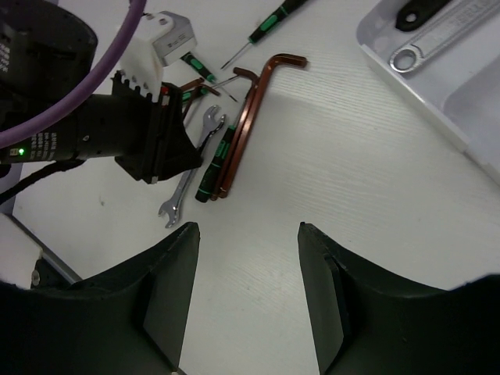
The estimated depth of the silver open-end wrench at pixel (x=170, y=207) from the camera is 40.9 cm.
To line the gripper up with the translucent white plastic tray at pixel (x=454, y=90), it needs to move 17.2 cm to the right.
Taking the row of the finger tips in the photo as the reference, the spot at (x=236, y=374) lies below it.
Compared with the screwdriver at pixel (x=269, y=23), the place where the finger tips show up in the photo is lower.
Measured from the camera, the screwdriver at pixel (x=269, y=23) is 33.6 cm away.
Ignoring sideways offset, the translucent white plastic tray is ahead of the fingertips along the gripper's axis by 14.6 cm.
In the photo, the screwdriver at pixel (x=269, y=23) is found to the right of the gripper.
